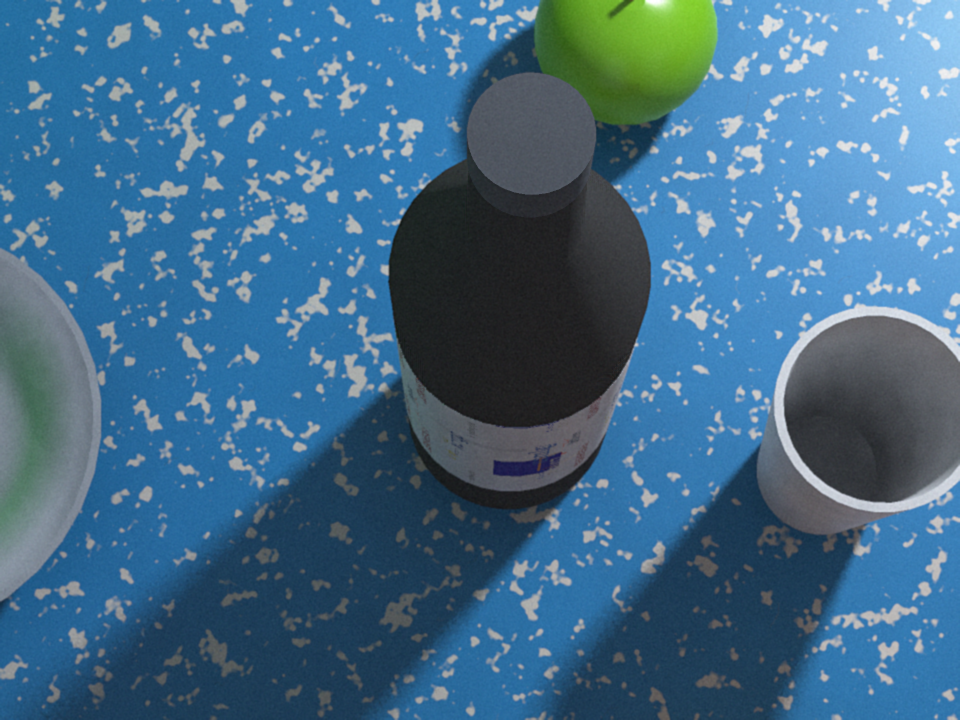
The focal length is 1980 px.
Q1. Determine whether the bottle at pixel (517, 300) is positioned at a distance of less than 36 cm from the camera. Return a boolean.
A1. false

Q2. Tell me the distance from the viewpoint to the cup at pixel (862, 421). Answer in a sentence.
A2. Looking through the camera, the cup at pixel (862, 421) is about 73.5 cm away.

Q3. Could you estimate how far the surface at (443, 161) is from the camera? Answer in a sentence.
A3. The camera is separated from the surface at (443, 161) by 77.4 cm.

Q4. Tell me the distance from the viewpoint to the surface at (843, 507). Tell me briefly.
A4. The depth of the surface at (843, 507) is 63.6 cm.

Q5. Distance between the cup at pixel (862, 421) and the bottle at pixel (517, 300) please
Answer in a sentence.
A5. The Euclidean distance from the cup at pixel (862, 421) to the bottle at pixel (517, 300) measures 25.2 cm.

